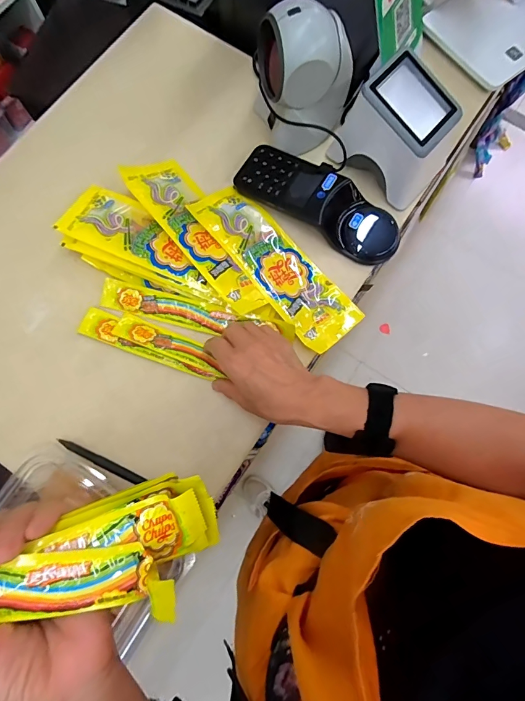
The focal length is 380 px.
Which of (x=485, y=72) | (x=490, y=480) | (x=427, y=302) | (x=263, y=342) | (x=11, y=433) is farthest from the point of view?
(x=427, y=302)

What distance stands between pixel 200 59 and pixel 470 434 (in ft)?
2.019

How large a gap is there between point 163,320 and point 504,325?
1419 millimetres

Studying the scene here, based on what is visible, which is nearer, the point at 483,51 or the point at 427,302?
the point at 483,51

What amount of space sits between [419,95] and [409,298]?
3.195 ft

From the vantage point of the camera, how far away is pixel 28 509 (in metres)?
0.230

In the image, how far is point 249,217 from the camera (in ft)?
1.557

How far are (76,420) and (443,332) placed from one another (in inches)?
50.02

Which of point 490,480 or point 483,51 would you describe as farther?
point 483,51

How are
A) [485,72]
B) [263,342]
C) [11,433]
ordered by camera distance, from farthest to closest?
[485,72], [11,433], [263,342]

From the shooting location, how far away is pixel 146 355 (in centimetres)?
44.6

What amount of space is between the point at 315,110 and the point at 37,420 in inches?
19.42

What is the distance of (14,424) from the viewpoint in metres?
0.432

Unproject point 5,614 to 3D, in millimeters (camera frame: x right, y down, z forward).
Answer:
(-142, 145, 210)

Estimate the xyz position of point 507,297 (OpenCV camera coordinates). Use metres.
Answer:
(0.914, -0.199, 1.420)

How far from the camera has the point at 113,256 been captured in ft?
1.465

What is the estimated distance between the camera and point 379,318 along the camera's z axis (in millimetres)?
1359

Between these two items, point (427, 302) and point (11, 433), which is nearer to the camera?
point (11, 433)

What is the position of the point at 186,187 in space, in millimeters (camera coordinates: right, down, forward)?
(-97, -207, 484)

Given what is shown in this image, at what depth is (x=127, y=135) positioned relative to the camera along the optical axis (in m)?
0.555

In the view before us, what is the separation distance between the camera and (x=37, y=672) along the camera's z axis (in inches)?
8.00

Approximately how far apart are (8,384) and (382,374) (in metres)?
1.127

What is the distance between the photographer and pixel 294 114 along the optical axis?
18.18 inches
